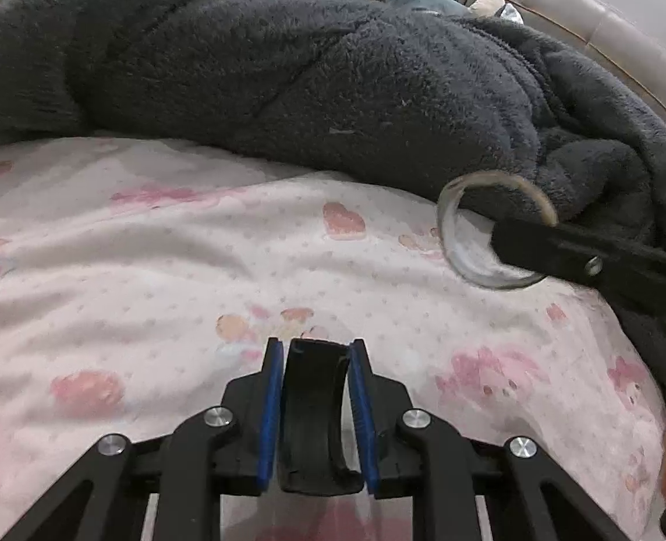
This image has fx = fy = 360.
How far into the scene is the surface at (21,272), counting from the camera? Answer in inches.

Around 4.6 inches.

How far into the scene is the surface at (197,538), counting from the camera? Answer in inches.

Around 1.7 inches.

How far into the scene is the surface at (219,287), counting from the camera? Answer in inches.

Around 6.2 inches.

